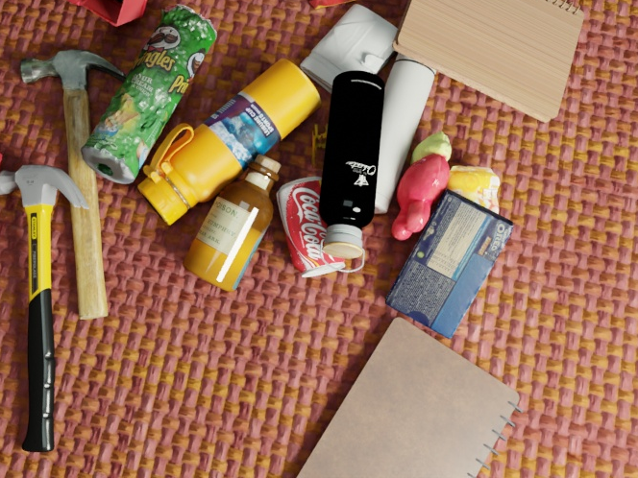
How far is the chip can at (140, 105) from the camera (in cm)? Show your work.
Edge pixels: (197, 12), (101, 176)
True size parallel to the image plane: about 22.5 cm
Size in pixels = sqrt((197 - 101)^2 + (176 - 12)^2) = 190 px
Focal length: about 880 px
Distance = focal length * true size / size in pixels = 880 * 22.5 / 190 = 104.2 cm
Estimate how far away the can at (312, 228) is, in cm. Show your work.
Edge pixels: (294, 180), (322, 274)
True size parallel to the image plane: about 11.3 cm
Size in pixels = sqrt((322 - 294)^2 + (274 - 180)^2) = 98 px
Distance = focal length * true size / size in pixels = 880 * 11.3 / 98 = 101.5 cm
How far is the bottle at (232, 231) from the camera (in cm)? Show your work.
Edge pixels: (270, 157), (206, 282)
True size parallel to the image plane: about 15.9 cm
Size in pixels = sqrt((270 - 206)^2 + (282 - 157)^2) = 140 px
Distance = focal length * true size / size in pixels = 880 * 15.9 / 140 = 99.9 cm
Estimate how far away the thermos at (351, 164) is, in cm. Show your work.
Edge pixels: (360, 71), (343, 258)
True size parallel to the image plane: about 21.0 cm
Size in pixels = sqrt((360 - 343)^2 + (258 - 71)^2) = 188 px
Distance = focal length * true size / size in pixels = 880 * 21.0 / 188 = 98.3 cm
